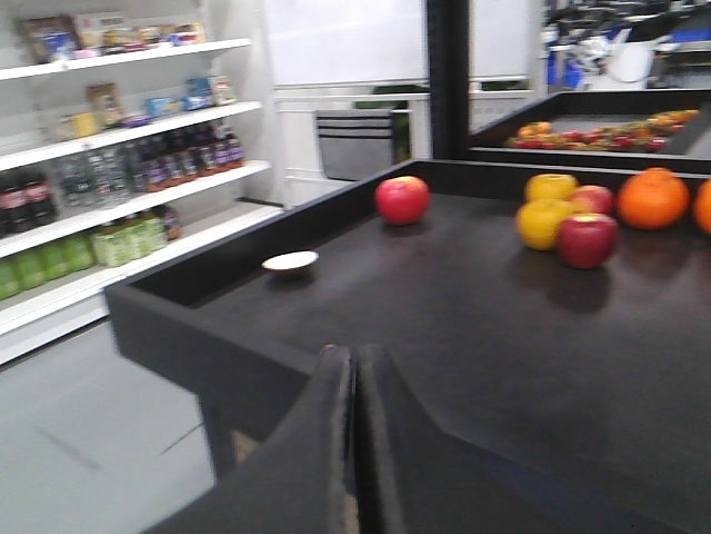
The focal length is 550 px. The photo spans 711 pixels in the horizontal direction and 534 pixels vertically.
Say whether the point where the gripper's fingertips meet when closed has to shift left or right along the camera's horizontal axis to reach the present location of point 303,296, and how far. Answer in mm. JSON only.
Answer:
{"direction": "left", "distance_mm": 69}

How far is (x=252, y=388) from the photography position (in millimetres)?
551

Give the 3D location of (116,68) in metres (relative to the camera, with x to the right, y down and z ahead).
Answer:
(-1.142, -0.892, 2.693)

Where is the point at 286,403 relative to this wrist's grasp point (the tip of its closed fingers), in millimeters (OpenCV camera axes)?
(-62, 112, 399)

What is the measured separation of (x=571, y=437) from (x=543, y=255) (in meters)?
0.401

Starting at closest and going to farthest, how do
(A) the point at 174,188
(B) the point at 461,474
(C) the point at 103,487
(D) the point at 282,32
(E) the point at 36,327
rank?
(B) the point at 461,474 < (C) the point at 103,487 < (E) the point at 36,327 < (D) the point at 282,32 < (A) the point at 174,188

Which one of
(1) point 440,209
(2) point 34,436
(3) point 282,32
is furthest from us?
(3) point 282,32

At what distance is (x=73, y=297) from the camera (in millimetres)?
2307

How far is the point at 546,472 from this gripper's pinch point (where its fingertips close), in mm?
291

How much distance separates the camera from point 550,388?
1.777ft

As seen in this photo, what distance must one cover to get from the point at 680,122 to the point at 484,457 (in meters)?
1.339

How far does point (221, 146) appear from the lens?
283.4 centimetres

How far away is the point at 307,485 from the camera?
6.8 cm

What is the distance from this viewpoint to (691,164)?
95.4 cm

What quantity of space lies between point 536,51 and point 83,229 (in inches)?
79.97

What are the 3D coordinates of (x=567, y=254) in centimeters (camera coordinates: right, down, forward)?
(30.1, 0.3, 77.2)

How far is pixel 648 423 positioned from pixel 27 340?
231.4 centimetres

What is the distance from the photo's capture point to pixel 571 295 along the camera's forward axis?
0.710 m

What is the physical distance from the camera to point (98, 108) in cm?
259.3

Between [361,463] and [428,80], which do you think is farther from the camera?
[428,80]

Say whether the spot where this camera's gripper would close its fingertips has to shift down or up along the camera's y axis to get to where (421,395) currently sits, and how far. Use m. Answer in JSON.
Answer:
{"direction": "down", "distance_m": 0.114}

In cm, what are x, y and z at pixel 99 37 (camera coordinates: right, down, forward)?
(-112.6, -96.1, 248.1)

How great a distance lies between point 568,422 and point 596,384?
68mm

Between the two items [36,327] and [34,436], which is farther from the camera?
[36,327]

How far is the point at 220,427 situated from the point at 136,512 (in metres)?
0.798

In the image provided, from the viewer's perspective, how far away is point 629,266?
769 mm

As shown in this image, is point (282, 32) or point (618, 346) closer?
point (618, 346)
